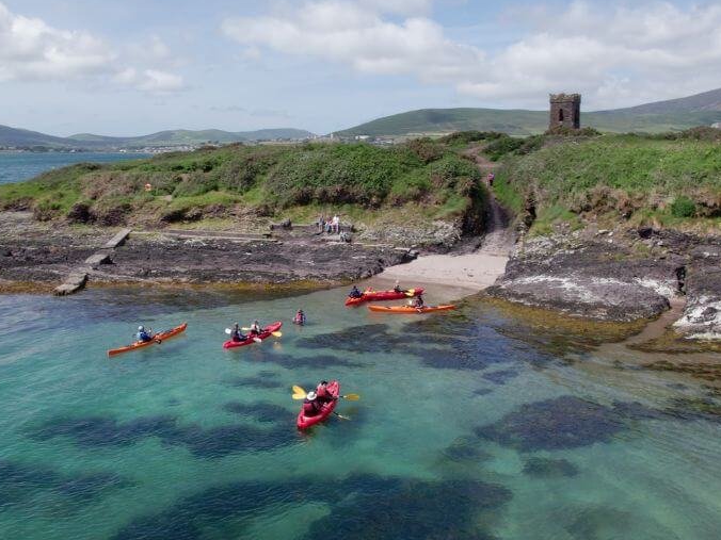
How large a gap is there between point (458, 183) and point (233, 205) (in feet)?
59.7

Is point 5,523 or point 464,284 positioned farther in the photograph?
point 464,284

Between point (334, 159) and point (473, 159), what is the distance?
18.4 metres

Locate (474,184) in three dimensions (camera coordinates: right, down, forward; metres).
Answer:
(8.87, -6.73, 46.96)

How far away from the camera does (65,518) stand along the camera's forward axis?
1435 centimetres

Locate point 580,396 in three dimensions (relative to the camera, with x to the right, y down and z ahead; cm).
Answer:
(753, 434, 2089)

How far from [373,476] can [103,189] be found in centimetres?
4687

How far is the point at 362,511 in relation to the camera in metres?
14.8

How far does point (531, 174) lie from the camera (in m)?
46.1

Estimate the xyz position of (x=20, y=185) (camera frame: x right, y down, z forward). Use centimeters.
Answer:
(-3636, -903, 6230)

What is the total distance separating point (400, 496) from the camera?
15.5 m

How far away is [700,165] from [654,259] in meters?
7.34

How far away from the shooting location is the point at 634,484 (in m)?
16.0

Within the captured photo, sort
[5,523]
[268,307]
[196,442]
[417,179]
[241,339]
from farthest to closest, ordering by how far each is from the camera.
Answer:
[417,179]
[268,307]
[241,339]
[196,442]
[5,523]

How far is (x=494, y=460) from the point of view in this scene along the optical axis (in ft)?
55.9

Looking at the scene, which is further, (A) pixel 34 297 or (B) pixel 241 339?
(A) pixel 34 297

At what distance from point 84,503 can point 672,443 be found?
1627 cm

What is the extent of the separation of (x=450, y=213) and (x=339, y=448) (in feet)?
92.7

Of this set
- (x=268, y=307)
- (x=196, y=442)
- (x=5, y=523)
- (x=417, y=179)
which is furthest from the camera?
(x=417, y=179)

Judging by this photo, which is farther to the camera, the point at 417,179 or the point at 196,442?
the point at 417,179

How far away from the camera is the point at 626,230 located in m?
35.1

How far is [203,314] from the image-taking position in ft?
100

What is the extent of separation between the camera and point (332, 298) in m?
33.2
